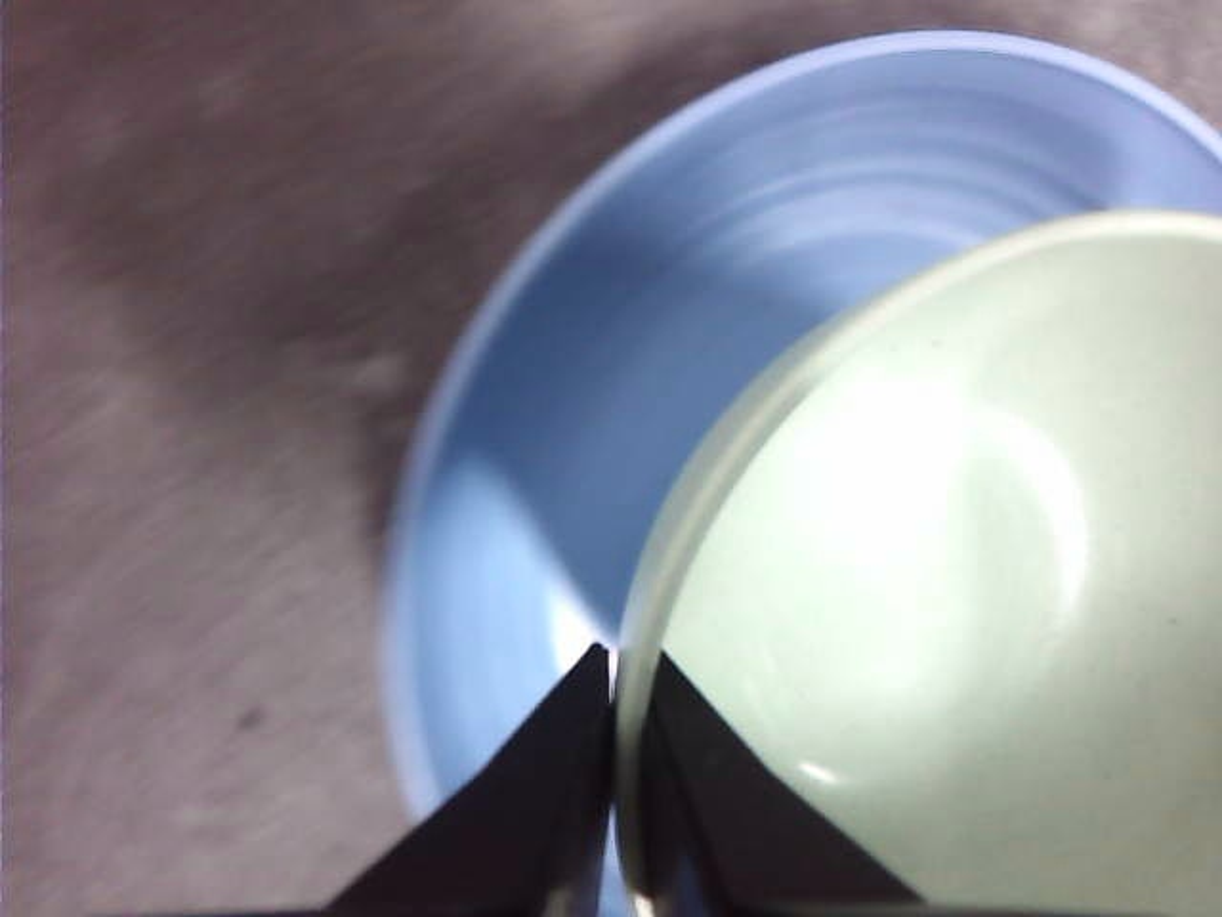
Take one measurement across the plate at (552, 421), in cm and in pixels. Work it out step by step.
Physical span ≈ 16.9 cm
Opposite edges: (386, 586), (1088, 58)
Apparent span = sqrt((1088 - 386)^2 + (586 - 58)^2) = 878 px
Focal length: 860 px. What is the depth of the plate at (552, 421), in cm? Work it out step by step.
Distance = focal length * physical span / apparent span = 860 * 16.9 / 878 = 16.6 cm
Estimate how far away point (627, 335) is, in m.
0.165
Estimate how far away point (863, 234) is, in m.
0.173
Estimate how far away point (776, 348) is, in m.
0.174
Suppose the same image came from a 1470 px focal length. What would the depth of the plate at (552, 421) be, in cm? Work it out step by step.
Distance = focal length * physical span / apparent span = 1470 * 16.9 / 878 = 28.3 cm
